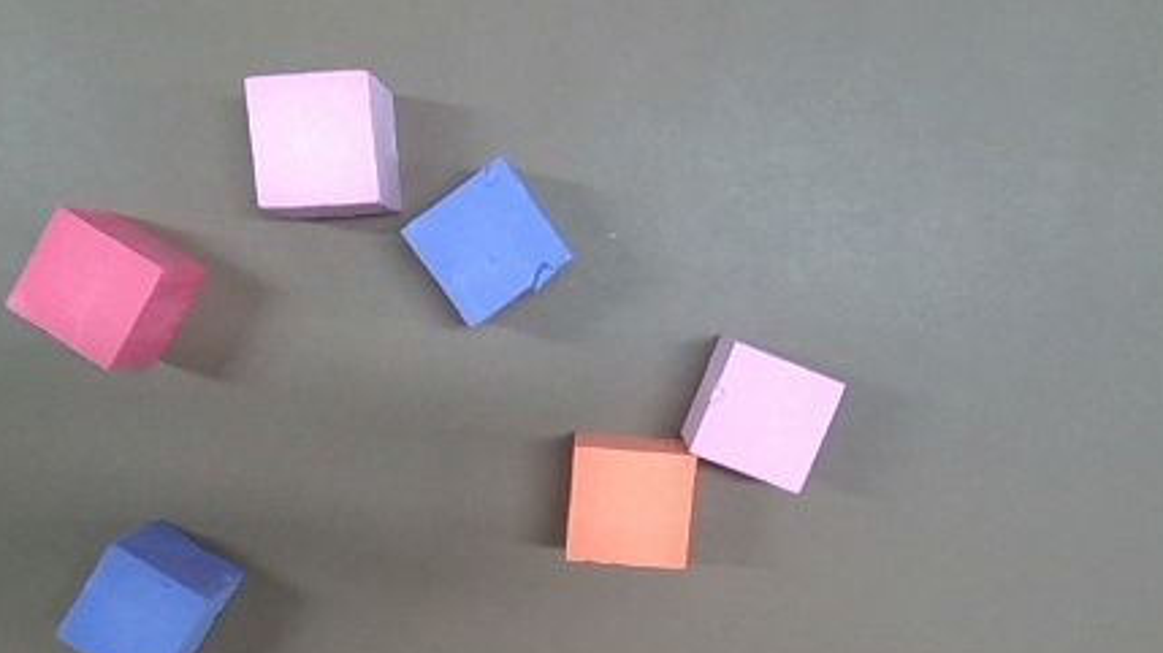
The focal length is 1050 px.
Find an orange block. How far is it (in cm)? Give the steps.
Location: (633, 486)
Edges: (627, 563), (636, 436)
Span in the image = sqrt((636 - 627)^2 + (563 - 436)^2) = 127 px
Actual span ≈ 6.5 cm
Distance from the camera = focal length * actual span / span in the image = 1050 * 6.5 / 127 = 53.7 cm
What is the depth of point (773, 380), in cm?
51.7
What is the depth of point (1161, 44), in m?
0.550
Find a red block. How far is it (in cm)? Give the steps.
Location: (101, 283)
Edges: (37, 246), (177, 330)
Span in the image = sqrt((177 - 37)^2 + (330 - 246)^2) = 163 px
Actual span ≈ 7.9 cm
Distance from the camera = focal length * actual span / span in the image = 1050 * 7.9 / 163 = 50.9 cm
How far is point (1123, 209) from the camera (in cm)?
56.3
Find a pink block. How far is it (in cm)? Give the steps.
Location: (760, 418)
Edges: (698, 391), (824, 441)
Span in the image = sqrt((824 - 698)^2 + (441 - 391)^2) = 136 px
Actual span ≈ 6.7 cm
Distance from the camera = focal length * actual span / span in the image = 1050 * 6.7 / 136 = 51.7 cm
